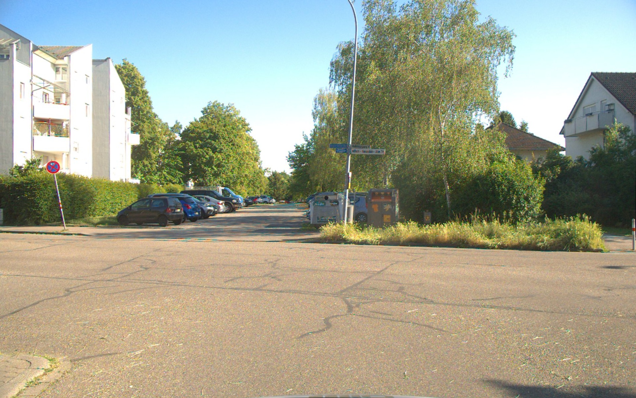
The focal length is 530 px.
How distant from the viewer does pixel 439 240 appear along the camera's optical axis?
1864 centimetres

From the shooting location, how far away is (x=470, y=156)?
22991 mm

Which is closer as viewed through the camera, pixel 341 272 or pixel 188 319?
pixel 188 319

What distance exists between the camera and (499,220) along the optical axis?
23.1 meters

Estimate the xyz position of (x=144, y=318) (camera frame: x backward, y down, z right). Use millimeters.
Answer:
(-6771, 1484, -2263)

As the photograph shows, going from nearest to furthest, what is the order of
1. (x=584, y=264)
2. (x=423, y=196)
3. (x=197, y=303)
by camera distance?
(x=197, y=303)
(x=584, y=264)
(x=423, y=196)

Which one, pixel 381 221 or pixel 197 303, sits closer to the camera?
pixel 197 303

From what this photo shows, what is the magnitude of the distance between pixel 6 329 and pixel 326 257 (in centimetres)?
841

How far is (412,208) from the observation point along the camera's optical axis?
27386 millimetres

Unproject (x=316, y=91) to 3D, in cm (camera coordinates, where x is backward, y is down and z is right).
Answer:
(-6841, -1268, -81)

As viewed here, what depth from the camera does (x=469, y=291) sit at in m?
8.77

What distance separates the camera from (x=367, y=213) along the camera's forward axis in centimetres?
2777

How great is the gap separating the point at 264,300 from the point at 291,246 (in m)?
9.62

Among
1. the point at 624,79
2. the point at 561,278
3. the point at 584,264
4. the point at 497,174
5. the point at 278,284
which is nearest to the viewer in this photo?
the point at 278,284

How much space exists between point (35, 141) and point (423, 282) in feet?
148

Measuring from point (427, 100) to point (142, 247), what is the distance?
1307 cm

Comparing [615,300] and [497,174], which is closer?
[615,300]

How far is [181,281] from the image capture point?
9.88 m

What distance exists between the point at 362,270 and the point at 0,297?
259 inches

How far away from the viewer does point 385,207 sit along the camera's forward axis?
2277cm

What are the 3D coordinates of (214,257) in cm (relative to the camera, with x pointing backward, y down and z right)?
(-1396, 153, -284)

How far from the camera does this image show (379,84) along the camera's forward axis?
27070 mm

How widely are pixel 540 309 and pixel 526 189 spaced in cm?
1544
